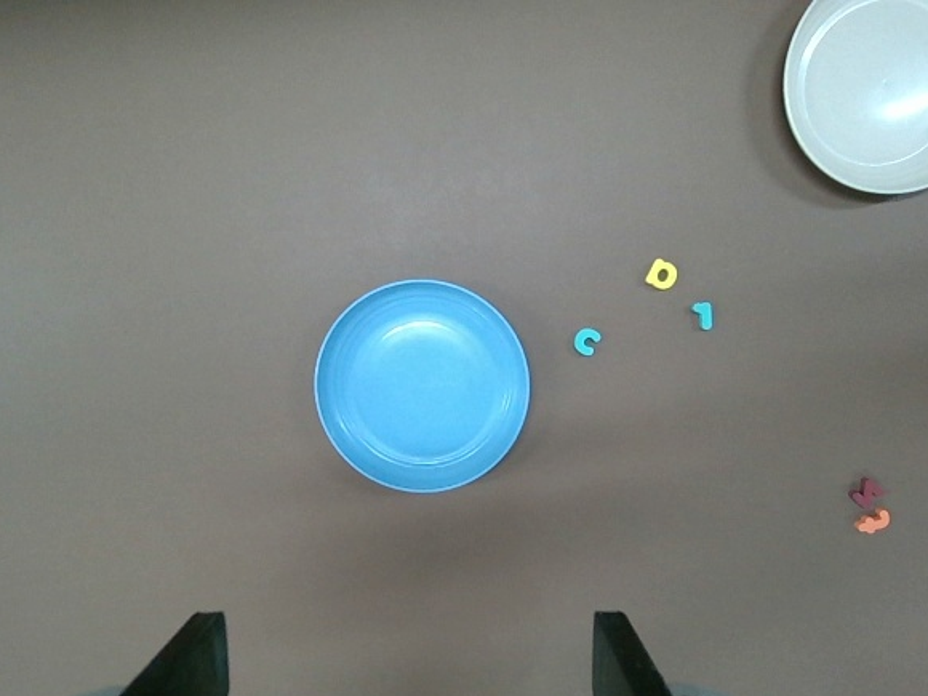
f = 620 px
tool tip to the blue plate near column 423, row 388 - 16.9 inches
